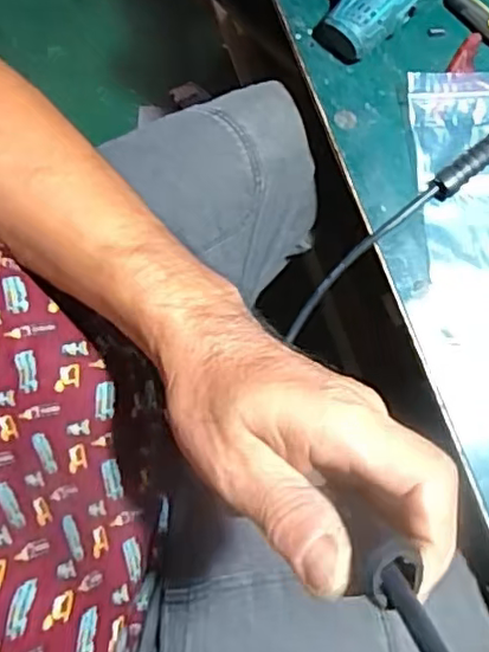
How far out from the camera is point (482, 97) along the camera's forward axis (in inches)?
21.25

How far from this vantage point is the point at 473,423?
518mm

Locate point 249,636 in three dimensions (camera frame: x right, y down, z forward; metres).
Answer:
(0.009, 0.208, 0.524)

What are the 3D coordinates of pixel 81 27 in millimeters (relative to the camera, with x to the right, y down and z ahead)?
(-337, -623, 1331)

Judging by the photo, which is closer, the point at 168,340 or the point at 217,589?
the point at 168,340

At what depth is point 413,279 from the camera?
0.53 metres

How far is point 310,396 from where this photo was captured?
10.55 inches

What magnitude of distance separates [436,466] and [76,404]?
212mm

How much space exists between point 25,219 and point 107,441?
13.2cm

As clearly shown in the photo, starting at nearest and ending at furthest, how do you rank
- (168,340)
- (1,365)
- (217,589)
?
(168,340)
(1,365)
(217,589)

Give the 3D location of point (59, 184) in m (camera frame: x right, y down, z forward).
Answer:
(-0.090, -0.073, 0.336)

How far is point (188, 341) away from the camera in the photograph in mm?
303

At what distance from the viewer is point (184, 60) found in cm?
133.0

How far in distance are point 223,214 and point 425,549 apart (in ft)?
1.29

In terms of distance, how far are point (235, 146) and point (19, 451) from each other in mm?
340

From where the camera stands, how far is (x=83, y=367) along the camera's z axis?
38.8cm

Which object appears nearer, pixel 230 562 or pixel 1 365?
pixel 1 365

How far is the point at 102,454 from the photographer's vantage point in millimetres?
396

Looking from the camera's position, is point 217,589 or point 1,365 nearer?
point 1,365

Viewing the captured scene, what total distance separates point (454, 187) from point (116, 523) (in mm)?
347

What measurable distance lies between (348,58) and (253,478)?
1.394 ft

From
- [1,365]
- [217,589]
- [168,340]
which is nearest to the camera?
[168,340]

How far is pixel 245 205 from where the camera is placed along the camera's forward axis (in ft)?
1.95
